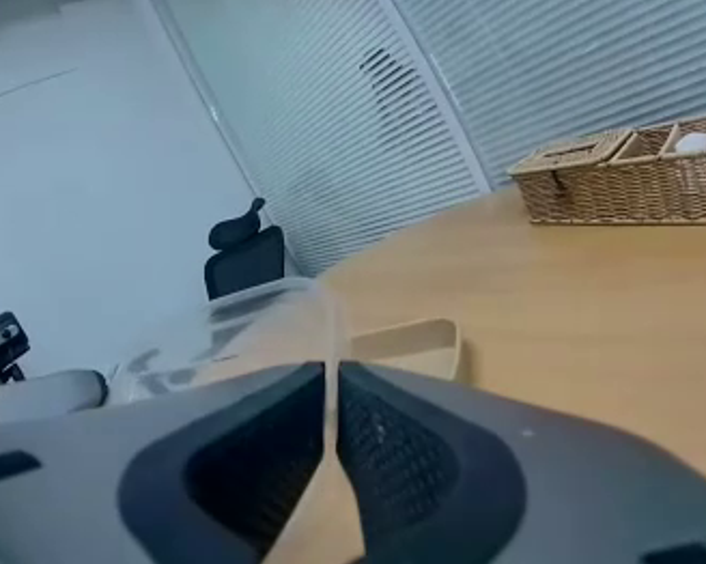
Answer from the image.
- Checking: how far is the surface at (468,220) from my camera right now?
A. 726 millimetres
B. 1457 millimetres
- A. 726 millimetres
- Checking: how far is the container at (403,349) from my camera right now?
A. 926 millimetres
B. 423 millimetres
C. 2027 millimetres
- B. 423 millimetres
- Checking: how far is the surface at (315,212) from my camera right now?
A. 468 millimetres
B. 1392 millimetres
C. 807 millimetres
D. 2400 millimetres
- B. 1392 millimetres
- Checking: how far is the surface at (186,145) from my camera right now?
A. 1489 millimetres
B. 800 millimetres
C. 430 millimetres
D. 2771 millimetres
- A. 1489 millimetres
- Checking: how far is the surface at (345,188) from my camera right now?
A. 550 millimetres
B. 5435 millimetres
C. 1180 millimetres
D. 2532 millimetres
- C. 1180 millimetres
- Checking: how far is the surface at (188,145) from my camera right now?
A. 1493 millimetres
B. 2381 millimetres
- A. 1493 millimetres
